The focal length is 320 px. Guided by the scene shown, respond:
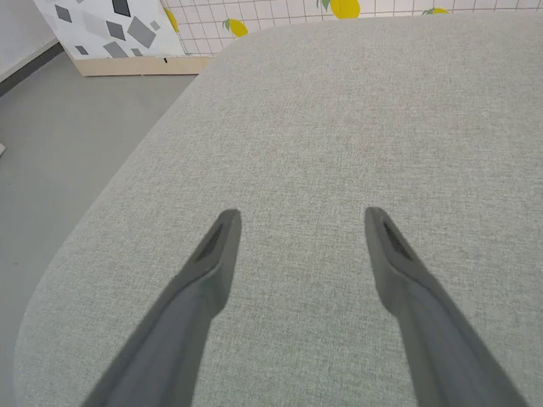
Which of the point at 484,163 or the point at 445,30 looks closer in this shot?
the point at 484,163

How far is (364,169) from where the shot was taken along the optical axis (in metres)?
0.218

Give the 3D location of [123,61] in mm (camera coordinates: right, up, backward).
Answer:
(-565, 545, -1218)

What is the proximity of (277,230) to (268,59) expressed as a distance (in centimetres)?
24.2

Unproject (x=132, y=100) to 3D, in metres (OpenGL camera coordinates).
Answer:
(-0.504, 0.375, -1.160)

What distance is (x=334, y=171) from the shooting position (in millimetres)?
223

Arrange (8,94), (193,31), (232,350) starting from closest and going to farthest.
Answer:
(232,350), (193,31), (8,94)

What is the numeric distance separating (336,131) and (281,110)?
62mm

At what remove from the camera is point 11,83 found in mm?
1461

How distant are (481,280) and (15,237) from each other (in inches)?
40.38

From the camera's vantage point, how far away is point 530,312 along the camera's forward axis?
0.144 metres

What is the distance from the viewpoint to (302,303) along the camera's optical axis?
0.581ft

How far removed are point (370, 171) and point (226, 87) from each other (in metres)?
0.207

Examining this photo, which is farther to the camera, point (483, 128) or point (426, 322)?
point (483, 128)

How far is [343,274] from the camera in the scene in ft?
0.588

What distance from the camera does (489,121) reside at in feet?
0.707

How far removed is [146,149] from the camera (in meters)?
0.322
